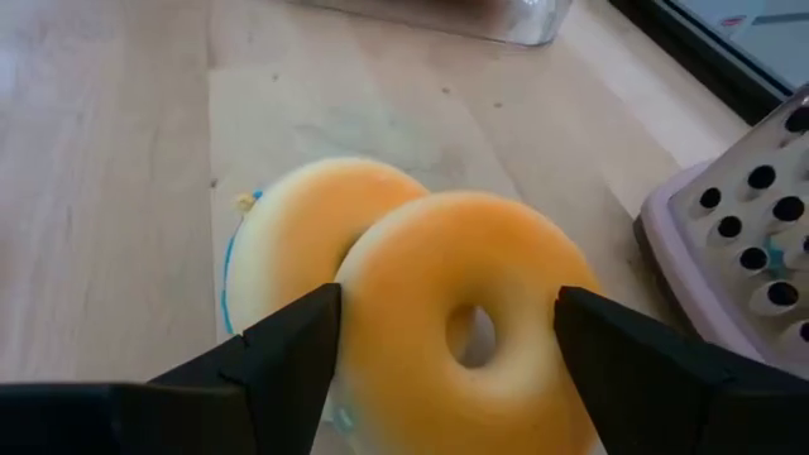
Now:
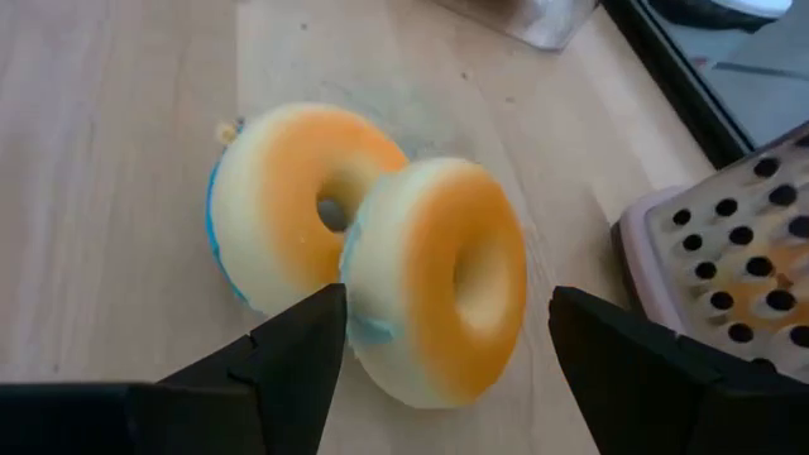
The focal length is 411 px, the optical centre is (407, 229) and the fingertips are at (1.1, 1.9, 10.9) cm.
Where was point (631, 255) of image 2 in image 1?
[659, 252]
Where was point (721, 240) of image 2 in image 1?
[763, 217]
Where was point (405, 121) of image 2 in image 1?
[386, 148]
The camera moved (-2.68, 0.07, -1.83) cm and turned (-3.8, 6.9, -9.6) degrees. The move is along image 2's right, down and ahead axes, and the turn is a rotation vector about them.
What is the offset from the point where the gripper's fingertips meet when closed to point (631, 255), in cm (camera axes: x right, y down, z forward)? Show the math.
In image 1: (659, 252)
Lens distortion: small
Corrected for the turn = (659, 252) rotated by (3.8, -6.9, 9.6) degrees = (590, 259)
Parallax in x = 590 - 631 = -41 px
Pixels from centre = 590 - 407 = 183 px
Depth = (focal length * move right - pixels from centre * move ahead) / parallax = (411 * (-2.68) - 183 * (-1.83)) / (-41) = (-1101.48 - (-334.89)) / (-41) = -766.59 / (-41) = 18.7 cm
Right of the camera = (x - centre x) * depth / focal length = (631 - 407) * 18.7 / 411 = 10.2 cm
Down from the camera = (y - centre y) * depth / focal length = (255 - 229) * 18.7 / 411 = 1.2 cm
From the fingertips = (right, down, depth) - fingertips = (10.2, 1.2, 18.7) - (1.1, 1.9, 10.9) = (9.1, -0.7, 7.8) cm
If I closed now, would that point be between the fingertips? no
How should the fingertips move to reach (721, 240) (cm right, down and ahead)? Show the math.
In image 1: (763, 217)
Lens distortion: small
Corrected for the turn = (763, 217) rotated by (3.8, -6.9, 9.6) degrees = (684, 242)
Parallax in x = 684 - 721 = -37 px
Pixels from centre = 684 - 407 = 277 px
Depth = (focal length * move right - pixels from centre * move ahead) / parallax = (411 * (-2.68) - 277 * (-1.83)) / (-37) = (-1101.48 - (-506.91)) / (-37) = -594.57 / (-37) = 16.1 cm
Right of the camera: about 12.5 cm
Down from the camera: about 0.4 cm
From the fingertips = (right, down, depth) - fingertips = (12.5, 0.4, 16.1) - (1.1, 1.9, 10.9) = (11.4, -1.5, 5.2) cm
If I closed now, would that point be between the fingertips? no
